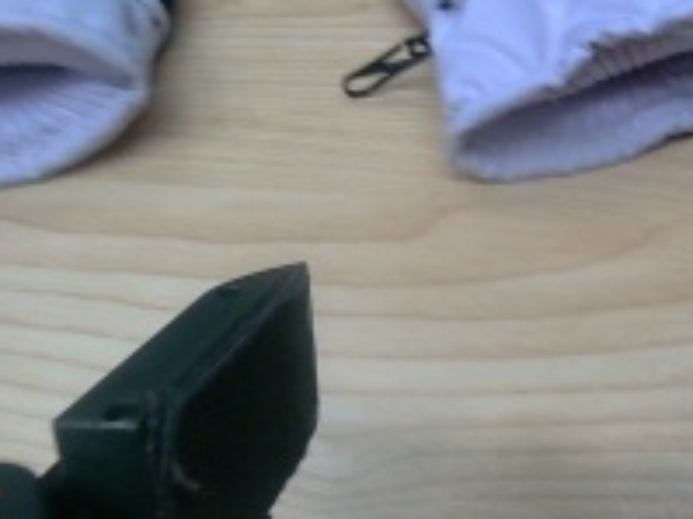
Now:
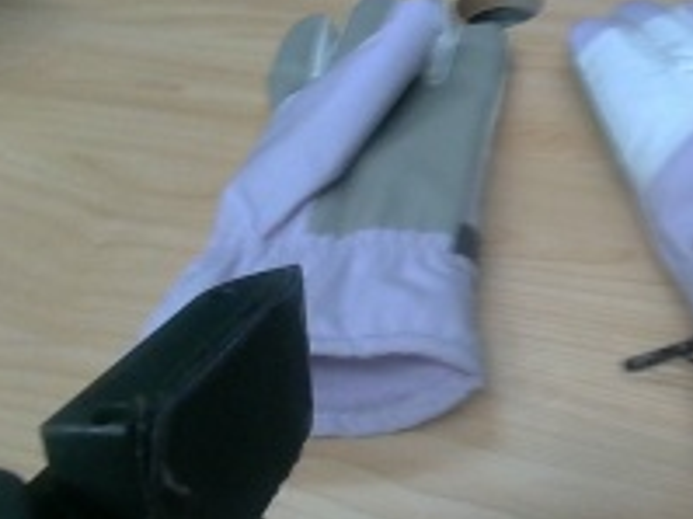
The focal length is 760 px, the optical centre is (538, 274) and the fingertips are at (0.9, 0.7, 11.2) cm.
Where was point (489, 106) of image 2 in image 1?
out of view
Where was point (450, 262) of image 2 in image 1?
out of view
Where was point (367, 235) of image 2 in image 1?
out of view
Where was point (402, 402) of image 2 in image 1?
[48, 137]
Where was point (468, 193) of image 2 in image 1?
out of view
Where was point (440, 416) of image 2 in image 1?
[100, 149]
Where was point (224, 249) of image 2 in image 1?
out of view
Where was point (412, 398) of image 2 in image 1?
[61, 131]
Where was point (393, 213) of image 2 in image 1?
out of view
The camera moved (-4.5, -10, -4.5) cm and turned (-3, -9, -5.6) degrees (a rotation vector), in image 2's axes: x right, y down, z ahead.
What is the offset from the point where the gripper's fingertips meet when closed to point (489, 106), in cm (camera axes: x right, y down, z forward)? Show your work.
In image 1: out of view, so can't triangulate
Estimated depth ~ 33.7 cm
Right of the camera = (x - centre x) * depth / focal length = (489 - 538) * 33.7 / 760 = -2.2 cm
Down from the camera = (y - centre y) * depth / focal length = (106 - 274) * 33.7 / 760 = -7.4 cm
Offset = (right, down, depth) - fingertips = (-2.2, -7.4, 33.7) - (0.9, 0.7, 11.2) = (-3.1, -8.1, 22.5) cm
Between the fingers? no
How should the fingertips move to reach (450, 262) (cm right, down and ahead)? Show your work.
In image 1: out of view, so can't triangulate
Estimated depth ~ 26.9 cm
Right of the camera = (x - centre x) * depth / focal length = (450 - 538) * 26.9 / 760 = -3.1 cm
Down from the camera = (y - centre y) * depth / focal length = (262 - 274) * 26.9 / 760 = -0.4 cm
Offset = (right, down, depth) - fingertips = (-3.1, -0.4, 26.9) - (0.9, 0.7, 11.2) = (-4.0, -1.1, 15.7) cm
Between the fingers? no
